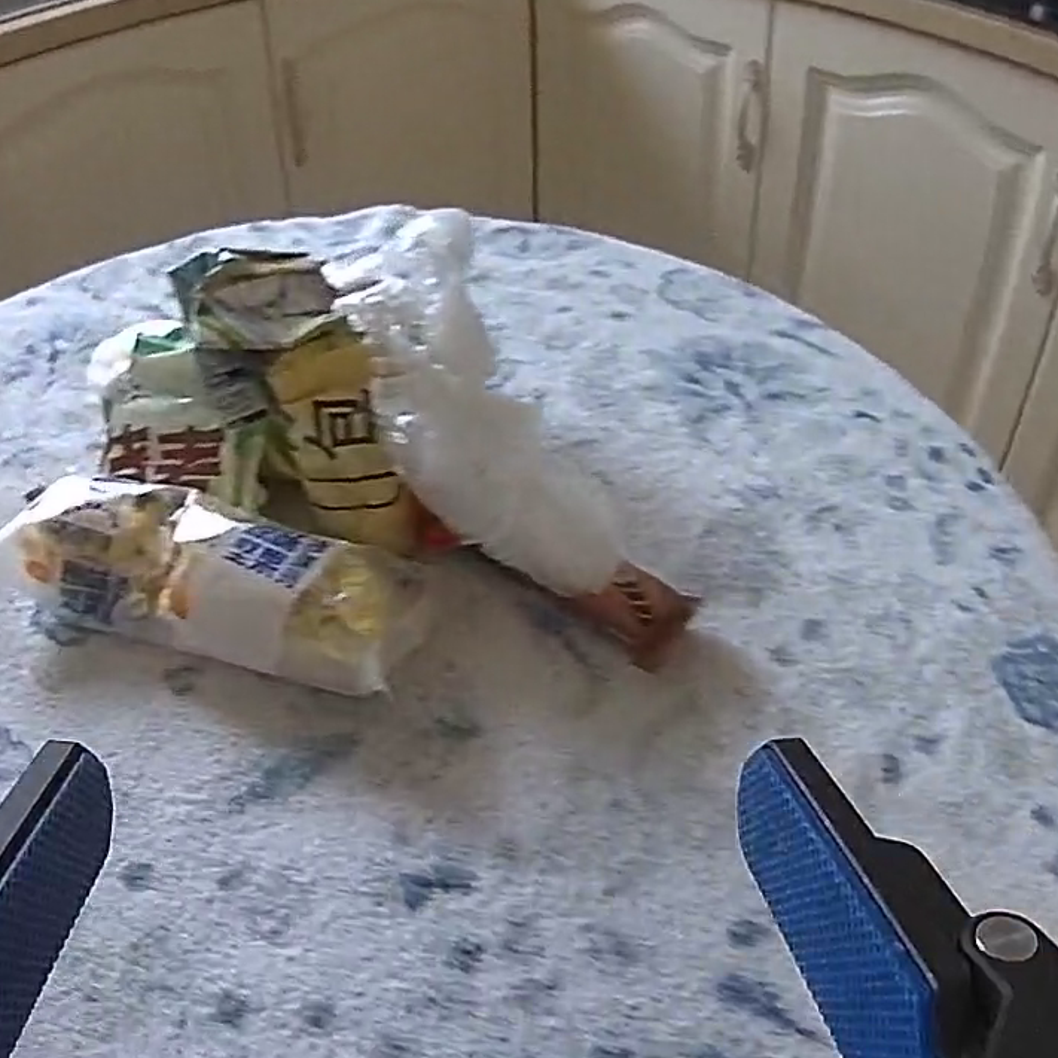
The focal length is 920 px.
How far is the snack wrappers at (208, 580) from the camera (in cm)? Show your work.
Actual size ≈ 4.2 cm
Endpoints: (192, 658), (223, 510)
Apparent size = sqrt((223 - 192)^2 + (658 - 510)^2) = 151 px
Depth = focal length * actual size / apparent size = 920 * 4.2 / 151 = 25.6 cm
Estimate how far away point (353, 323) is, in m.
0.262
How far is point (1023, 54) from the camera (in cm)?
66.4
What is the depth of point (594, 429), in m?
0.335
